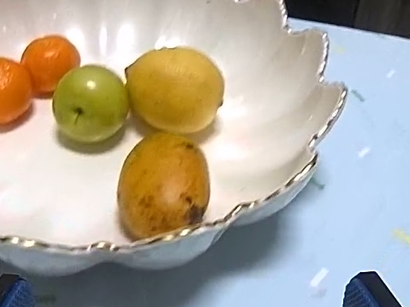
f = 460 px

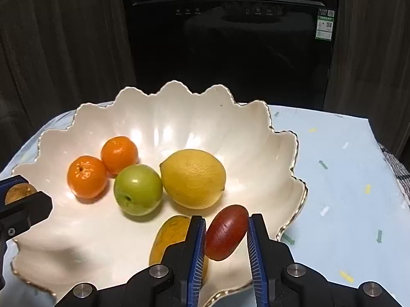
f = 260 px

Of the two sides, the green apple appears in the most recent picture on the left.
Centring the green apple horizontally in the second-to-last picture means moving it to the right.
